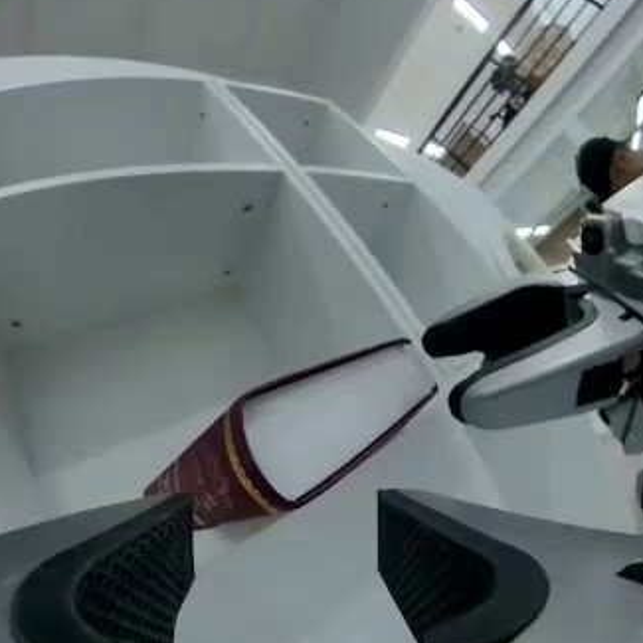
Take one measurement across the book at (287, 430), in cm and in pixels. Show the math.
True size: about 4.9 cm
Endpoints: (258, 388), (328, 489)
Size in the image = sqrt((328 - 258)^2 + (489 - 388)^2) = 123 px
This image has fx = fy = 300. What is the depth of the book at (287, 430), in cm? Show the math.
Distance = focal length * true size / size in the image = 300 * 4.9 / 123 = 12.0 cm
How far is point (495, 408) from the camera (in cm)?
11.0
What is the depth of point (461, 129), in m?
3.002
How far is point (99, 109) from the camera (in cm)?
37.8
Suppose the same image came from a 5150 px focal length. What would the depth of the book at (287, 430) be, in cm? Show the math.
Distance = focal length * true size / size in the image = 5150 * 4.9 / 123 = 205.2 cm
